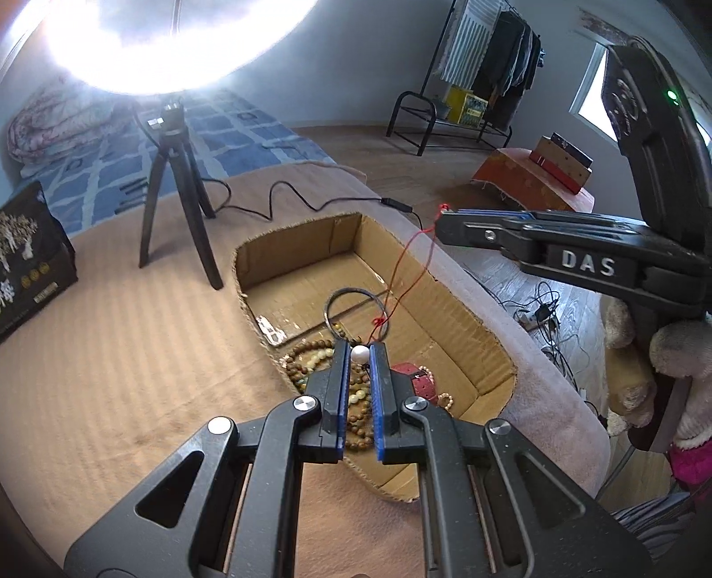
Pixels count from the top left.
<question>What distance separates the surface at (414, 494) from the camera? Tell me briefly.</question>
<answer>The camera is 5.4 in from the surface at (414, 494).</answer>
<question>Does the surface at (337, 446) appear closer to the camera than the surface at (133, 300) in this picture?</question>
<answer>Yes.</answer>
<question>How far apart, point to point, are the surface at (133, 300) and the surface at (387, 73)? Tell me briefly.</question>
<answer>Around 82.2 in.</answer>
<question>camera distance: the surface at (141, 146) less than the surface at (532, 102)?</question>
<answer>Yes.</answer>
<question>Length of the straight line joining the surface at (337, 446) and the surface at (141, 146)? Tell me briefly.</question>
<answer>They're about 32.3 in apart.</answer>
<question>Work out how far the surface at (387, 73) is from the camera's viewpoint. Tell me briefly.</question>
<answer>Roughly 61.8 in.</answer>
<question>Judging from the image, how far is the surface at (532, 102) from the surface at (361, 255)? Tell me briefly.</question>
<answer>It comes to 122.3 in.</answer>
